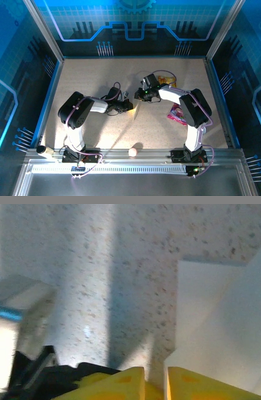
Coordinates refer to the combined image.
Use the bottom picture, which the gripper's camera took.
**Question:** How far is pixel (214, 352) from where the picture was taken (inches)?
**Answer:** Approximately 5 in.

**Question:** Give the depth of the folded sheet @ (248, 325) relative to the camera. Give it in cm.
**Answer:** Estimated at 11 cm.

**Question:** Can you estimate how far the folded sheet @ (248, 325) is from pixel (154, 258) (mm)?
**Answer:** Best guess: 64 mm.

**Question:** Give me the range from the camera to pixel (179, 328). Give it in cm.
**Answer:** Somewhere near 14 cm.

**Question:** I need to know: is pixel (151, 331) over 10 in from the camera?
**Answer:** no

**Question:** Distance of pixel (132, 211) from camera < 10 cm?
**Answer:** no

